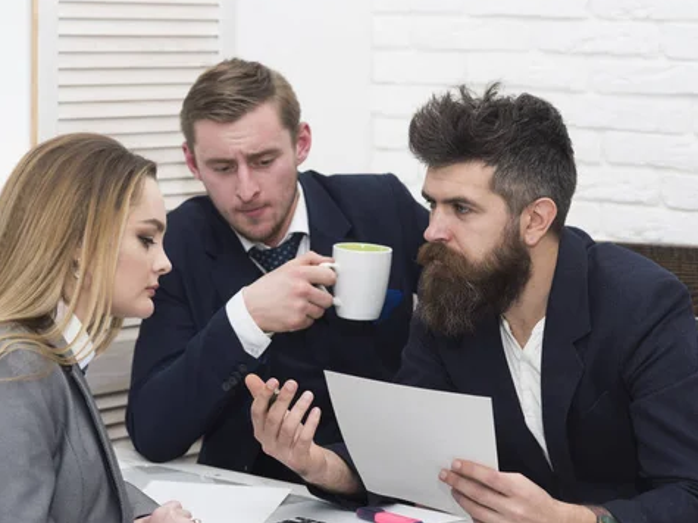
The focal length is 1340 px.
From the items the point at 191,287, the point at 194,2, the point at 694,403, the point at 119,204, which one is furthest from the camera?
the point at 194,2

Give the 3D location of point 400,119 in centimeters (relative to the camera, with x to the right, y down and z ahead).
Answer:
(12, -34, 324)

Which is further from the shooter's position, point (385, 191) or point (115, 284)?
point (385, 191)

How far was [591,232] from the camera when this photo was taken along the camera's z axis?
9.80ft

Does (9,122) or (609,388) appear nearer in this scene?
(609,388)

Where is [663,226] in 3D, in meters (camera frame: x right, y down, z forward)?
(0.68, -0.07, 2.90)

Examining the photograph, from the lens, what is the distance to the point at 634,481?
87.8 inches

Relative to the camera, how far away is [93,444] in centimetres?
170

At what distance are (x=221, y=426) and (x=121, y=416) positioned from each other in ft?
1.92

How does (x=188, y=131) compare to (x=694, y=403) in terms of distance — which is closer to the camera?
(x=694, y=403)

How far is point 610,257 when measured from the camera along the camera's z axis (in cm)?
231

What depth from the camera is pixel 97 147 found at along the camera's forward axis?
5.83ft

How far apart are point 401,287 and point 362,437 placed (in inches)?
32.2

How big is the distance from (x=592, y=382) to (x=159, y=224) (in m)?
0.79

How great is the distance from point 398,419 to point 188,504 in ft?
1.37

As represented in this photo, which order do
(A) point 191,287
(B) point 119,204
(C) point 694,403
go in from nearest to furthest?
(B) point 119,204 → (C) point 694,403 → (A) point 191,287

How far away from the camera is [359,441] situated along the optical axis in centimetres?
205

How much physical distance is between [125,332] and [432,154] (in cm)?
118

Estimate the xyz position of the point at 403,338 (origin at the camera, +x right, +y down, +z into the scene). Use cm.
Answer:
(12, 16, 284)

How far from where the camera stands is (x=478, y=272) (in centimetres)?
224

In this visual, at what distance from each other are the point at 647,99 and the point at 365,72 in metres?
0.72

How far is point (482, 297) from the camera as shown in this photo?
2.25 meters

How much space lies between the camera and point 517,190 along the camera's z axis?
7.41 feet
